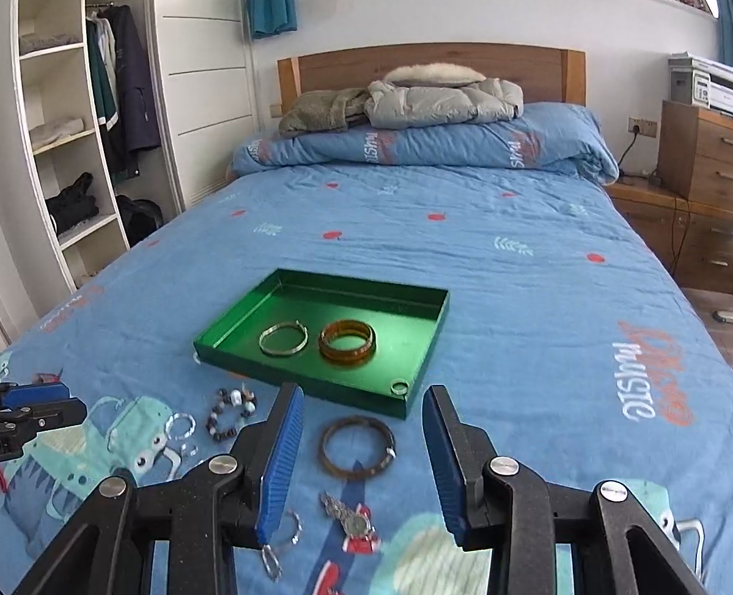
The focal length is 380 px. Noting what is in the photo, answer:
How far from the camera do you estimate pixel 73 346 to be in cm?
55.0

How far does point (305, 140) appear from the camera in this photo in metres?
1.43

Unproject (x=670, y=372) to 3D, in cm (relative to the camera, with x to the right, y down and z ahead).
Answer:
(40.8, 10.1, 37.7)

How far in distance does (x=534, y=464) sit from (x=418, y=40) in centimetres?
186.1

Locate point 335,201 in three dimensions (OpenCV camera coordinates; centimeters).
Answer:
(-8.5, -26.7, 102.8)

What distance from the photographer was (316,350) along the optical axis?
49.3cm

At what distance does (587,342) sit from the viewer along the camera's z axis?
1.488 ft

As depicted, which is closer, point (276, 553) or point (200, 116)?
point (276, 553)

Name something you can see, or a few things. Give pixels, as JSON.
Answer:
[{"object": "brown bangle", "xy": [356, 445]}]

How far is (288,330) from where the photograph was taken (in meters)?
0.53

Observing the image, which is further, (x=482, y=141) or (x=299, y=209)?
(x=482, y=141)

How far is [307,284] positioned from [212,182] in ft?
4.61

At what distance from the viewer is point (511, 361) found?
44.3cm

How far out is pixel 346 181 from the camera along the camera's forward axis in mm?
1211

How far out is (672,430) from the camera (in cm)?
30.1

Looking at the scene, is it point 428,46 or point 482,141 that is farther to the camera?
point 428,46

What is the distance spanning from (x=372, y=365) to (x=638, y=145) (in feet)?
6.19

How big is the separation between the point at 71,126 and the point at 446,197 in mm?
1414
